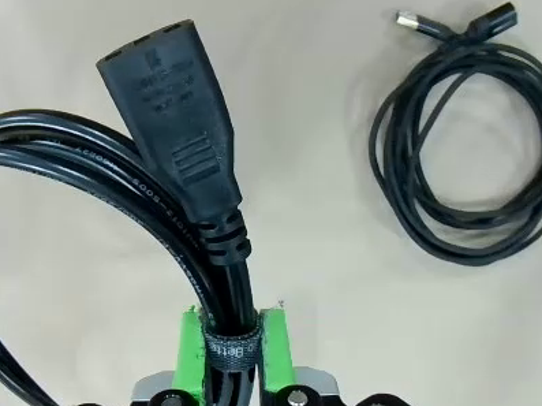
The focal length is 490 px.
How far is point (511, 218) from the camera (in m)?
0.289
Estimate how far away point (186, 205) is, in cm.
11.3
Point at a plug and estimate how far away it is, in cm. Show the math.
Location: (160, 79)
Edge pixels: (148, 168), (232, 129)
Apparent size = √((232 − 148)² + (168 − 129)²) = 93 px
Real size ≈ 2.0 cm
Depth = focal length × real size / apparent size = 490 × 2.0 / 93 = 10.5 cm
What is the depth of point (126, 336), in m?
0.327
